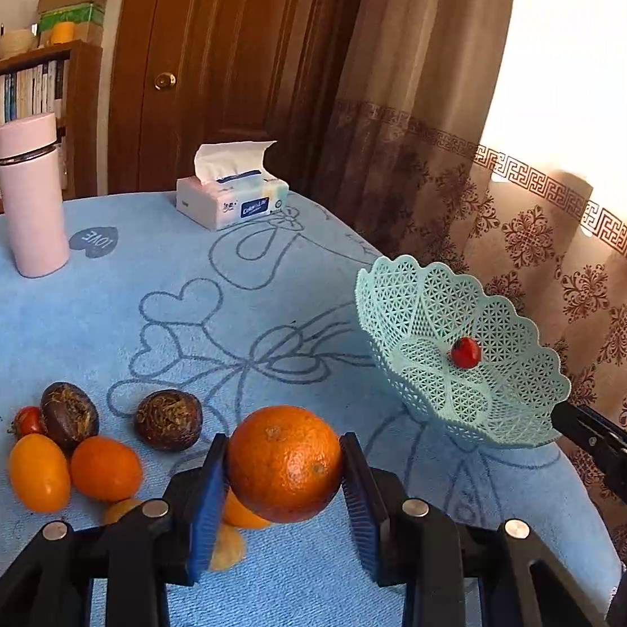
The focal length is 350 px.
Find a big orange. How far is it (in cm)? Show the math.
Position in the image: (283, 456)
Opposite edges: (227, 464), (341, 464)
Size in the image = 341 - 227 = 114 px
Actual size: about 3.4 cm
Distance from the camera = focal length * actual size / size in the image = 350 * 3.4 / 114 = 10.4 cm
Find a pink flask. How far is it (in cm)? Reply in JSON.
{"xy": [23, 143], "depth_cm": 18.8}
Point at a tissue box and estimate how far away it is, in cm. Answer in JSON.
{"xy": [233, 199], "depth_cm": 37.9}
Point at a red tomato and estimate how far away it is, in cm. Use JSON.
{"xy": [465, 354], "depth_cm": 28.0}
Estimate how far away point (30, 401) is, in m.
0.188
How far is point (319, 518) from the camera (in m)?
0.177
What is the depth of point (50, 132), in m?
0.205
